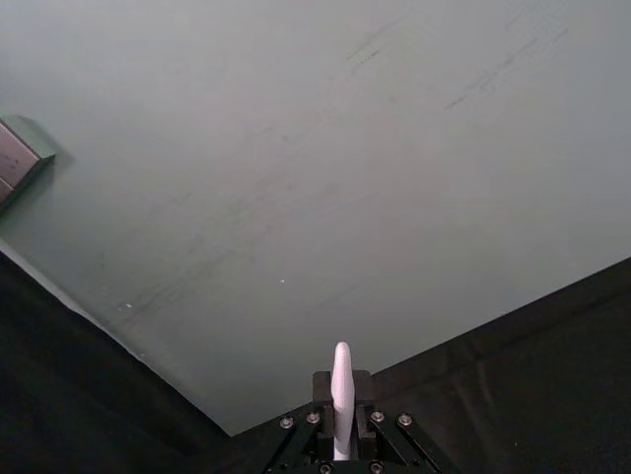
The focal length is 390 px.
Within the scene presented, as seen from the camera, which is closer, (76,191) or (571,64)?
(571,64)

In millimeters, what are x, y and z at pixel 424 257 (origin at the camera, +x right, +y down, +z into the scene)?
(199, 35, 703)

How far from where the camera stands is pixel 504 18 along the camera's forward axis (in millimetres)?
528

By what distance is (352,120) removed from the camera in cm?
60.9

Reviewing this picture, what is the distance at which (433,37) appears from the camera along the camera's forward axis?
0.546 metres

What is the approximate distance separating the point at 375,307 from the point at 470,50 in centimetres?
46.8

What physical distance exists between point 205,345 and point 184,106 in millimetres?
506

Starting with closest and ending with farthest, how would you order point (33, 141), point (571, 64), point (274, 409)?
point (571, 64)
point (33, 141)
point (274, 409)

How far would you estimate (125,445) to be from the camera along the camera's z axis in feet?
2.762

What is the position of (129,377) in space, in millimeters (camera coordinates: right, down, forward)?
(-405, 306, 843)

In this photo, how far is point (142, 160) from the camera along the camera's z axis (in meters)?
0.674

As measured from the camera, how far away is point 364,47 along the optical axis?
56.1cm

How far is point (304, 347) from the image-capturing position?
0.826m

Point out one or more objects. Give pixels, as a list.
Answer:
- spoon (341, 395)

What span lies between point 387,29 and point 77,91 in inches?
19.77

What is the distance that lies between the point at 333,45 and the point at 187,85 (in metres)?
0.236

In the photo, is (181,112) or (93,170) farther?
(93,170)

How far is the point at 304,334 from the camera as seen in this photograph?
2.661 ft
